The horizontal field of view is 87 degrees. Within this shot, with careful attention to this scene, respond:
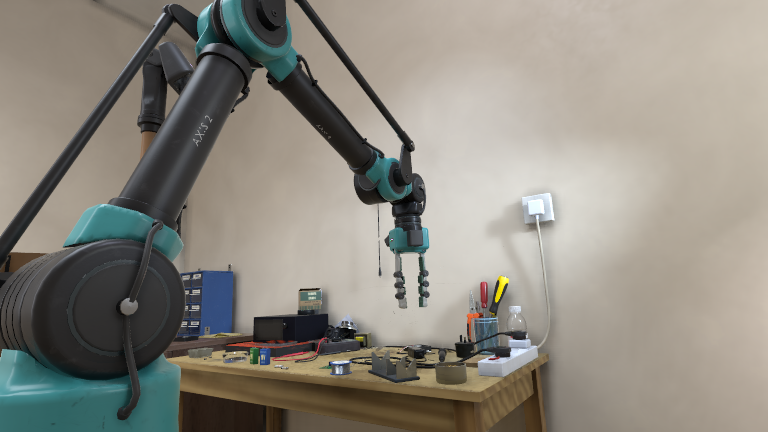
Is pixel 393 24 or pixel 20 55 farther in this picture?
pixel 20 55

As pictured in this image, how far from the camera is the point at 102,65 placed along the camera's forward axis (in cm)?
213.5

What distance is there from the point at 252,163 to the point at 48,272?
1833 millimetres

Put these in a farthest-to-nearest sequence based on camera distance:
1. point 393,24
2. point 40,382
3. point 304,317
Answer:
1. point 393,24
2. point 304,317
3. point 40,382

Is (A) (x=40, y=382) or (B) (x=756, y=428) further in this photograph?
(B) (x=756, y=428)

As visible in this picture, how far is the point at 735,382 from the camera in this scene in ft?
3.03

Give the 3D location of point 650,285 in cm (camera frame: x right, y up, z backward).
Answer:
(68.8, -18.0, -104.2)

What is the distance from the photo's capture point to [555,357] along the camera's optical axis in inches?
45.14

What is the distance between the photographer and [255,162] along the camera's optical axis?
2.08 metres

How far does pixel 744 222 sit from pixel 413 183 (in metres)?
0.79

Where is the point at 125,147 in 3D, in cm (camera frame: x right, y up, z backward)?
(-139.0, 36.8, -216.9)

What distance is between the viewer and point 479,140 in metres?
1.38

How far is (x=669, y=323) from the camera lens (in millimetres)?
1008

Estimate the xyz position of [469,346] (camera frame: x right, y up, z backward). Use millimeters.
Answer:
(242, -369, -1139)

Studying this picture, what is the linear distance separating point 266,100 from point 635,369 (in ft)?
6.32

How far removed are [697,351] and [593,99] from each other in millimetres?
715

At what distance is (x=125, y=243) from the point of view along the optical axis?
38.0cm

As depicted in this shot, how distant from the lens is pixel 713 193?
99.4 centimetres

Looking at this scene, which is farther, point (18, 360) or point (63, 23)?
point (63, 23)

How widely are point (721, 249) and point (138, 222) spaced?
1.20 m

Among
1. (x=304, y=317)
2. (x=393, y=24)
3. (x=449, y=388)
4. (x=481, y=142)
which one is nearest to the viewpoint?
(x=449, y=388)

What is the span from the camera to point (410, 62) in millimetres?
1592

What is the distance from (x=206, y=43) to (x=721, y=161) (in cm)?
116.8
